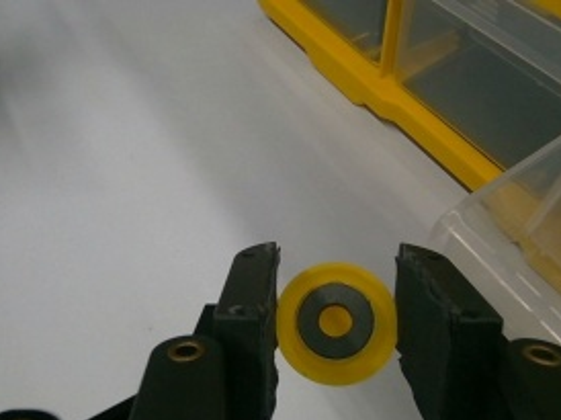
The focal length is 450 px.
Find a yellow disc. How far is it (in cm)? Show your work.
Pixel: (336, 371)
Edge pixels: (336, 263), (336, 384)
Span in pixels = 384 - 263 = 121 px
True span ≈ 2.4 cm
Depth = focal length * true span / span in pixels = 450 * 2.4 / 121 = 8.9 cm
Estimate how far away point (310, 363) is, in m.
0.088
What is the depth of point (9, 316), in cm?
23.1
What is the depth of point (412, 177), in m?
0.256
